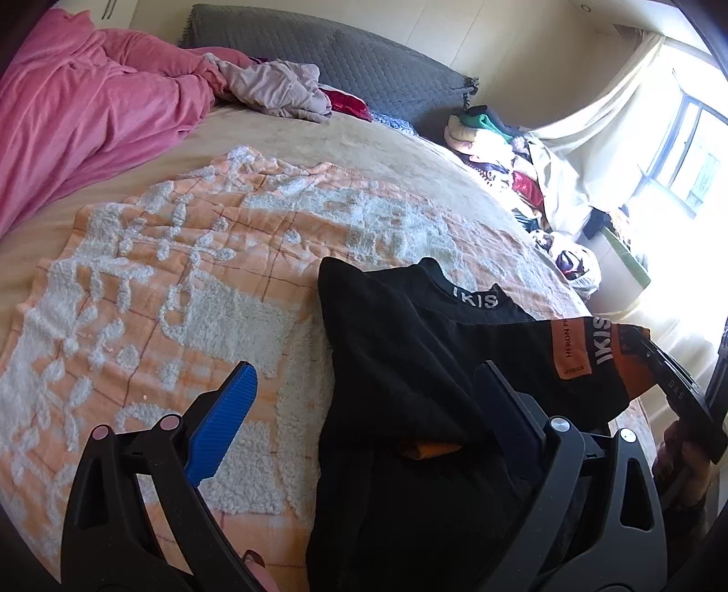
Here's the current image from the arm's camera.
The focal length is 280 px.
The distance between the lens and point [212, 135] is 51.2 centimeters.
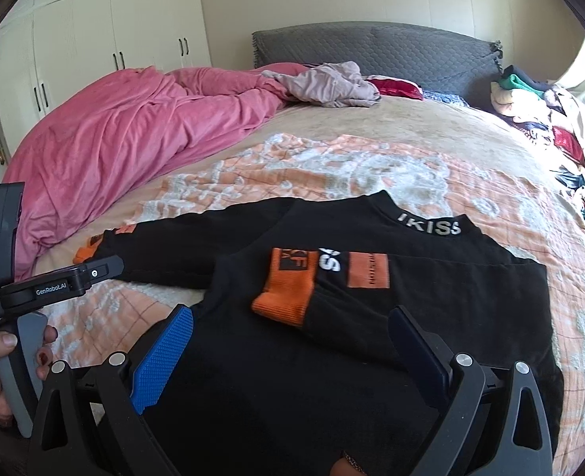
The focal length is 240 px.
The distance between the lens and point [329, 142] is 55.2 centimeters.
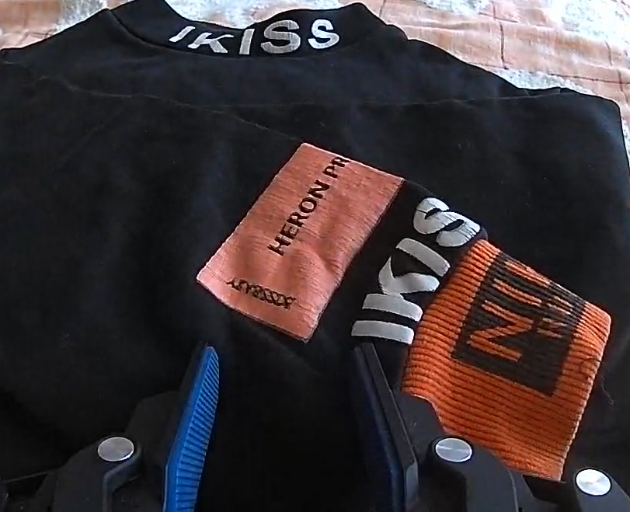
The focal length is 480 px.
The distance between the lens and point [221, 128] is 18.5 centimeters.
